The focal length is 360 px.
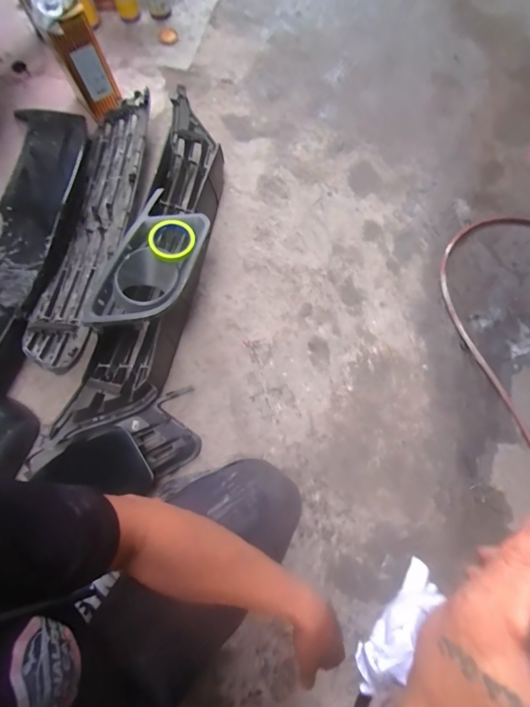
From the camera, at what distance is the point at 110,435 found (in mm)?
699

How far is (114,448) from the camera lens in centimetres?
70.0

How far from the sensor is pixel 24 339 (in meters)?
0.72

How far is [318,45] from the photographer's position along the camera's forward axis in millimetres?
1113

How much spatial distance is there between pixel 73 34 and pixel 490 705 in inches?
51.27

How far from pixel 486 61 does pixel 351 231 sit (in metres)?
0.78

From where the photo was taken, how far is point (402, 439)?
805 millimetres

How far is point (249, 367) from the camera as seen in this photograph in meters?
0.82

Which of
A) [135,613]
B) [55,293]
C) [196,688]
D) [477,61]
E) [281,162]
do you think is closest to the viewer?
[135,613]

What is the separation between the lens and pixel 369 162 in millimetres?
1041

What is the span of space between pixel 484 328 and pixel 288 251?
0.54 metres

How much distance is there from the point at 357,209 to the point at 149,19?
908mm

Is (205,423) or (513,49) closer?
(205,423)

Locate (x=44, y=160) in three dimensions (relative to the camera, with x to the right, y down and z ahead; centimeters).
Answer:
(-52.3, -45.8, 85.9)

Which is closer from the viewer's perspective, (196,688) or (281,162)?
(196,688)

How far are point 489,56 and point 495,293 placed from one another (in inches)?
32.56

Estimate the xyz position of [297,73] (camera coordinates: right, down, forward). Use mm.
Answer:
(96, -829, 1069)

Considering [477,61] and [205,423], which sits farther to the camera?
[477,61]

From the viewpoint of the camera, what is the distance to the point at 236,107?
1.03 meters

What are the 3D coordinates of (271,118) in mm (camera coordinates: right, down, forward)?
(18, -685, 1053)

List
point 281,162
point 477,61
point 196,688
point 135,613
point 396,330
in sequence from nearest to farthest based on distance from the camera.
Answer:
point 135,613 → point 196,688 → point 396,330 → point 281,162 → point 477,61

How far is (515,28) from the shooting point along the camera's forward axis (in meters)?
1.21

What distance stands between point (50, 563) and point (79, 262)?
707mm
